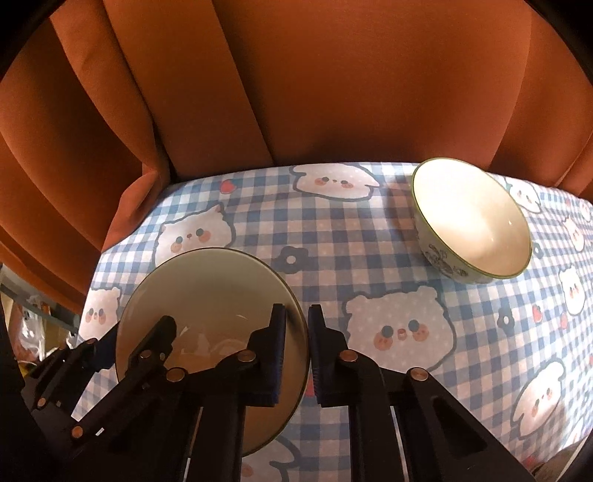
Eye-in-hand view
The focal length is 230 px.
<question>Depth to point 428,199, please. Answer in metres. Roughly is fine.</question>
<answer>around 0.17 m</answer>
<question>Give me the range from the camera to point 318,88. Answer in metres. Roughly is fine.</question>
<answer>around 0.18 m</answer>
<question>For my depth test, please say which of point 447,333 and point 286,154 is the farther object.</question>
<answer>point 286,154</answer>
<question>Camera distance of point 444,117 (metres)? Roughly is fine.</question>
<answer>around 0.19 m</answer>
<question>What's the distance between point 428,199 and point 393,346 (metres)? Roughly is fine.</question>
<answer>around 0.13 m</answer>
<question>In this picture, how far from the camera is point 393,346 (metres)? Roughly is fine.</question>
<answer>around 0.16 m</answer>
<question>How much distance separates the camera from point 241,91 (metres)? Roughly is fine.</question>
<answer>around 0.18 m</answer>
